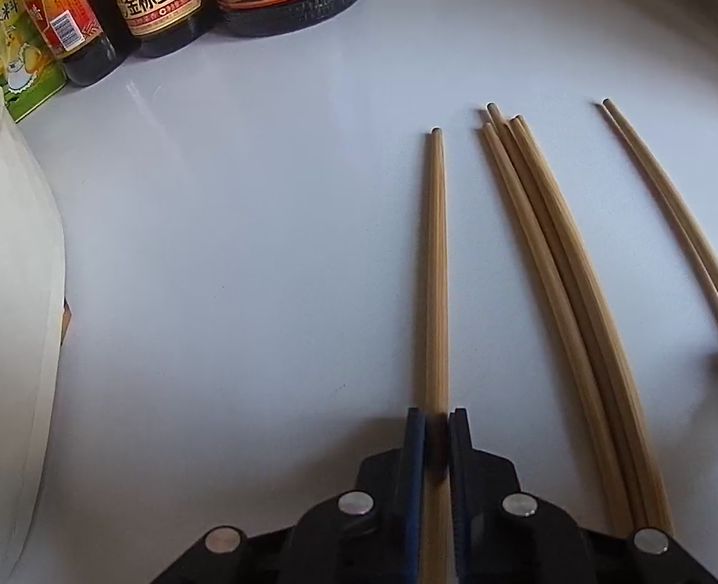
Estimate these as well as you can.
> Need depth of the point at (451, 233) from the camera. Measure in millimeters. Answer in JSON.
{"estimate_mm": 153}
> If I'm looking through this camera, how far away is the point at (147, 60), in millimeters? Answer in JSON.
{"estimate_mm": 251}
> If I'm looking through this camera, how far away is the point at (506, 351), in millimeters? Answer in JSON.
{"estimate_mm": 132}
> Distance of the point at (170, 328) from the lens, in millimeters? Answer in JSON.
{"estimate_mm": 156}
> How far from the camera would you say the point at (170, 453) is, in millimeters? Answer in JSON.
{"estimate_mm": 136}
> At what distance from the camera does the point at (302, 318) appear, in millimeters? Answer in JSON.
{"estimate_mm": 148}
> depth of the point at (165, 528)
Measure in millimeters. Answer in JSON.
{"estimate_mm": 125}
